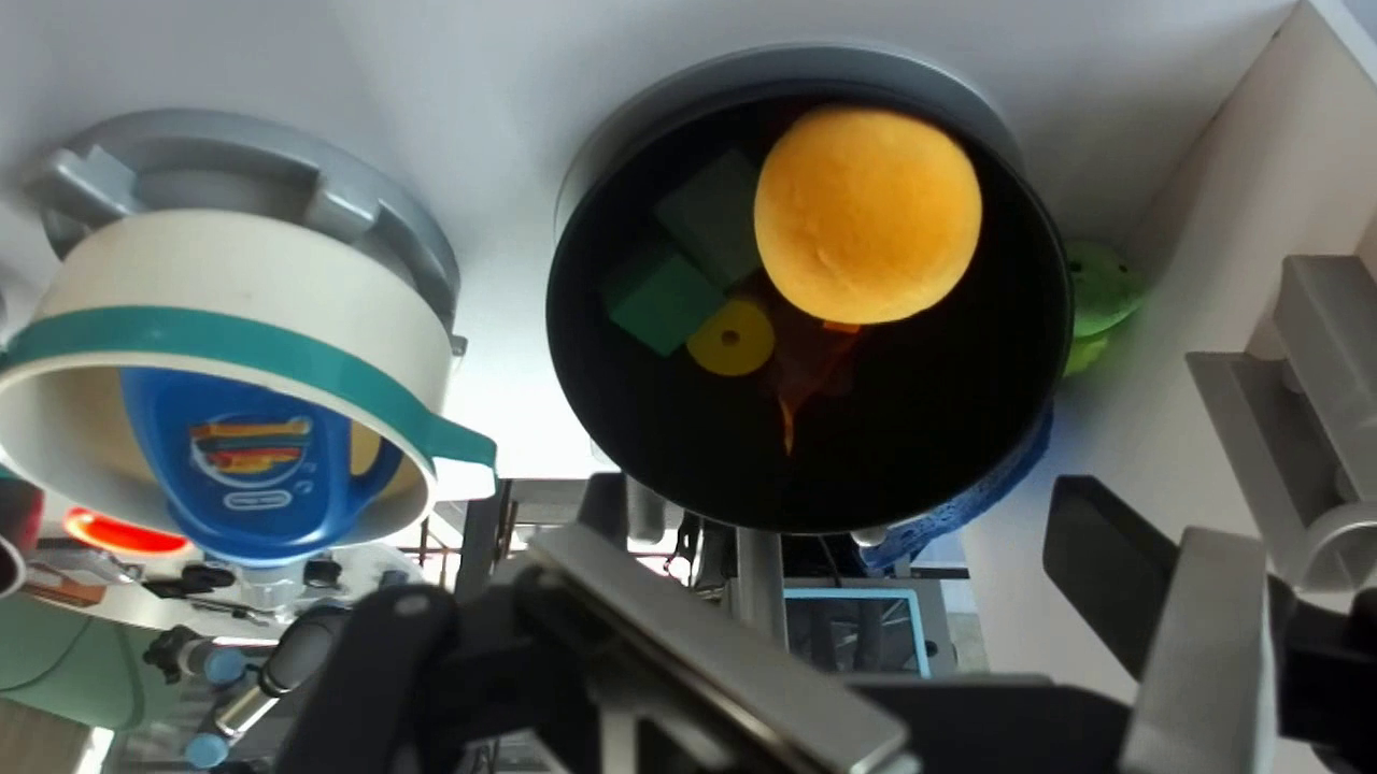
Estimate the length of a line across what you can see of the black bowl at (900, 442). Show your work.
Physical size ≈ 16.5 cm
Edge pixels: (648, 486), (969, 138)
Size in the image = √((969 - 648)² + (486 - 138)²) = 473 px
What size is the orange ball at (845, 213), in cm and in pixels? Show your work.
Physical size ≈ 6.1 cm
Edge pixels: (755, 201), (978, 231)
Size in the image = √((978 - 755)² + (231 - 201)²) = 225 px
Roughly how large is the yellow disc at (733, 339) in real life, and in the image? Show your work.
Physical size ≈ 2.8 cm
Edge pixels: (712, 317), (759, 367)
Size in the image = √((759 - 712)² + (367 - 317)²) = 69 px
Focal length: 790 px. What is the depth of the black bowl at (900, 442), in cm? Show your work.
Distance from the camera = focal length · physical size / size in the image = 790 · 16.5 / 473 = 27.6 cm
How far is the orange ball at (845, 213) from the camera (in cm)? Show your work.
Distance from the camera = focal length · physical size / size in the image = 790 · 6.1 / 225 = 21.4 cm
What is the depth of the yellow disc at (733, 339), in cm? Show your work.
Distance from the camera = focal length · physical size / size in the image = 790 · 2.8 / 69 = 32.1 cm
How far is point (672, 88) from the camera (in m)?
0.228
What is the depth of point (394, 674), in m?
0.088
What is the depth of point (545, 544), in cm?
11.8
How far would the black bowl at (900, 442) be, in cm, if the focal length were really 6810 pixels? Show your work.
Distance from the camera = focal length · physical size / size in the image = 6810 · 16.5 / 473 = 237.6 cm
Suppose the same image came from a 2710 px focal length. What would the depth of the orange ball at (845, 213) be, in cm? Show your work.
Distance from the camera = focal length · physical size / size in the image = 2710 · 6.1 / 225 = 73.5 cm
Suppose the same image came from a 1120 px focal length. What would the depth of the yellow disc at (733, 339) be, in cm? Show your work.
Distance from the camera = focal length · physical size / size in the image = 1120 · 2.8 / 69 = 45.4 cm
